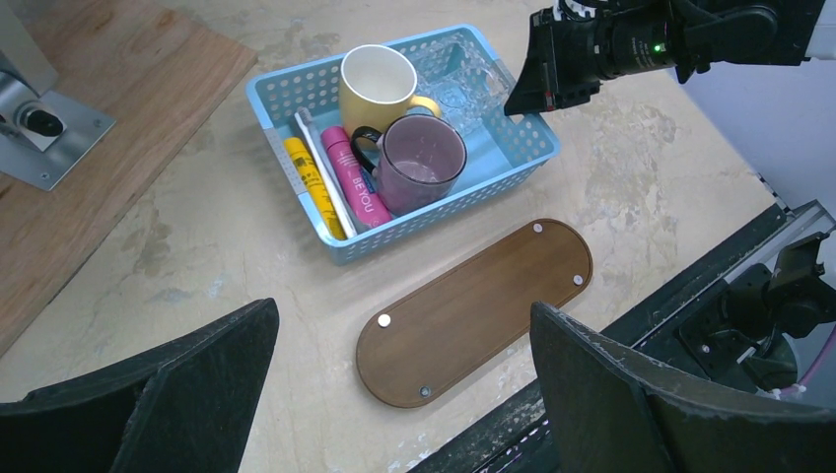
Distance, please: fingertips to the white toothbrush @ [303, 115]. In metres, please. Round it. I estimate 0.40 metres.
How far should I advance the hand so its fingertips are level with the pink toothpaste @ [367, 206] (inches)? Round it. 10 inches more.
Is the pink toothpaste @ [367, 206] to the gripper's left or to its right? I'm going with left.
